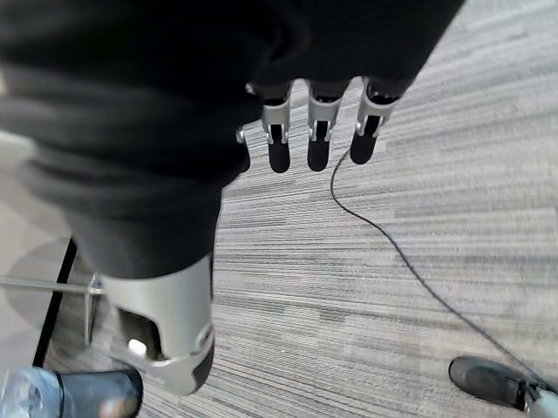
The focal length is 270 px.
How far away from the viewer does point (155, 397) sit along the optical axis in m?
0.903

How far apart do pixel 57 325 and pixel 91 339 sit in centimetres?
38.5

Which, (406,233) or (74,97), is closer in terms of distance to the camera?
(74,97)

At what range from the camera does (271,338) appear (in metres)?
0.730

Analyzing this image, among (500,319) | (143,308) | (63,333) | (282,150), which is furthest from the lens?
(63,333)

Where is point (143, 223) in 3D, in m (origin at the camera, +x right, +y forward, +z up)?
(-0.026, 0.058, 0.000)

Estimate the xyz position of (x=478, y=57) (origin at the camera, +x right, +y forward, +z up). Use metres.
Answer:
(0.481, 0.626, 0.377)

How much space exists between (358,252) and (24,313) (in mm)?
1692

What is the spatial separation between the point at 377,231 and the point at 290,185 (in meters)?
0.291

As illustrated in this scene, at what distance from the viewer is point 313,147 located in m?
0.167

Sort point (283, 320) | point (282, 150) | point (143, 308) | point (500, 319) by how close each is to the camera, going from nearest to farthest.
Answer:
1. point (143, 308)
2. point (282, 150)
3. point (500, 319)
4. point (283, 320)

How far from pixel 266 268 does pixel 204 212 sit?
74.3cm

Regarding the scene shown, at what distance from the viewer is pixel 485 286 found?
1.716ft

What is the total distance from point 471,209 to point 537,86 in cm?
28.3

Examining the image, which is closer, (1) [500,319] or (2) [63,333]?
(1) [500,319]

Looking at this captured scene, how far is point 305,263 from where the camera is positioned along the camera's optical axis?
0.730 metres

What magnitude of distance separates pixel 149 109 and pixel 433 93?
792mm

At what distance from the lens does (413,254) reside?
23.48 inches

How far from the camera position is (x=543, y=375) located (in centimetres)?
44.9

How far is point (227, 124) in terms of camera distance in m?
0.060

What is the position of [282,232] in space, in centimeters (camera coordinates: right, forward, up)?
(4.5, 79.8, -3.0)

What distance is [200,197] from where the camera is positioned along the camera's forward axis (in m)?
0.064

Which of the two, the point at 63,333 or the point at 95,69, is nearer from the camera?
the point at 95,69
